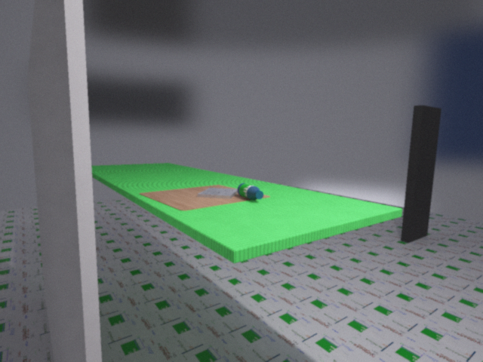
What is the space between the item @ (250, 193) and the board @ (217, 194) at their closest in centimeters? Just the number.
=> 1.6
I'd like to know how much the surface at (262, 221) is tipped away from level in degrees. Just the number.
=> 0
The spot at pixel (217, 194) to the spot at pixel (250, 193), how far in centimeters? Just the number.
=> 13.0
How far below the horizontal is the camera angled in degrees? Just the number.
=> 8
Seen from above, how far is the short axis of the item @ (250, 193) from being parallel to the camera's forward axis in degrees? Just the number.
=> 62
